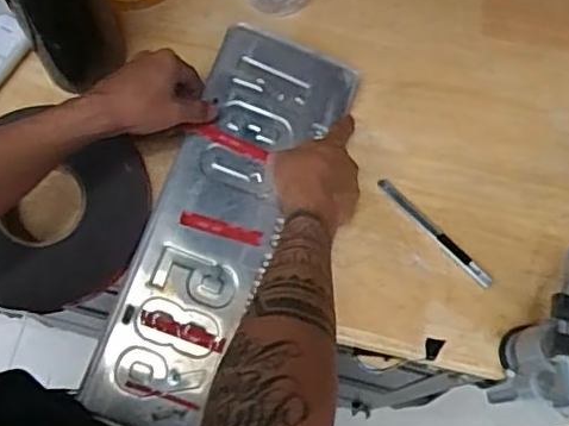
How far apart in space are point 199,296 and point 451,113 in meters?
0.304

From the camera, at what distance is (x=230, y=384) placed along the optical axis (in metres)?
0.387

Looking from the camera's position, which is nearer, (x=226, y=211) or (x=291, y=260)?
(x=291, y=260)

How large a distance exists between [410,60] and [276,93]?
14.8cm

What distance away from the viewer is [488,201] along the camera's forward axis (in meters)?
0.640

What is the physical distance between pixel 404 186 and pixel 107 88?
0.290 meters

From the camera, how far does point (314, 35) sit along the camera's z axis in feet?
2.255

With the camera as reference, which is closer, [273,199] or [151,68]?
[151,68]

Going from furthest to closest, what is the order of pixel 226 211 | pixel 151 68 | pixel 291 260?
pixel 226 211 > pixel 151 68 > pixel 291 260

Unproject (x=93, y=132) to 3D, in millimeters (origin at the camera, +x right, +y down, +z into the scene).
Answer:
(-148, -62, 515)

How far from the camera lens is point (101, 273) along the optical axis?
23.18 inches

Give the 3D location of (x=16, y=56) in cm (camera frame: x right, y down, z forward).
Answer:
(-26.0, -15.2, 63.9)

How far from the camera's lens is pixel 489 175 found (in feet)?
2.123

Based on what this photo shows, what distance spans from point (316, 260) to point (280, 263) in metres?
0.024

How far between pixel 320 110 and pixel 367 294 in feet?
0.599

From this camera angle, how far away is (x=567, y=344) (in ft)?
1.469

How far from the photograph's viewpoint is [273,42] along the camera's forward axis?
0.651m

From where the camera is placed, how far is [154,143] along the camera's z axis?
0.631m

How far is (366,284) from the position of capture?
60.7 cm

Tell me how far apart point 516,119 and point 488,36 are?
0.097 m

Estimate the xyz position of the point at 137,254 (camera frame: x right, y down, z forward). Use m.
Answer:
(-0.130, 0.036, 0.595)

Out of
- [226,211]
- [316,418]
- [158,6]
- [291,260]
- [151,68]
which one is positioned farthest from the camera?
[158,6]

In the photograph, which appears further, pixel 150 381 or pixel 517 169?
pixel 517 169
